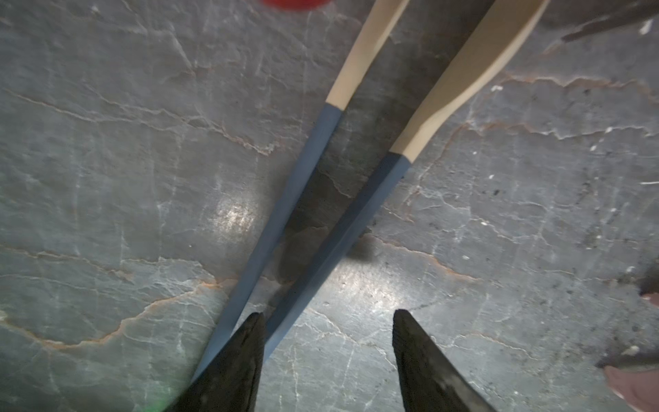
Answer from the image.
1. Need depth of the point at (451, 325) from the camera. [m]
I'd say 0.130 m.
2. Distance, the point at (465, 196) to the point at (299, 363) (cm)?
I get 12.1 cm.
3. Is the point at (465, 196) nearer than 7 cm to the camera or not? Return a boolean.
False
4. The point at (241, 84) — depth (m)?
0.092 m.
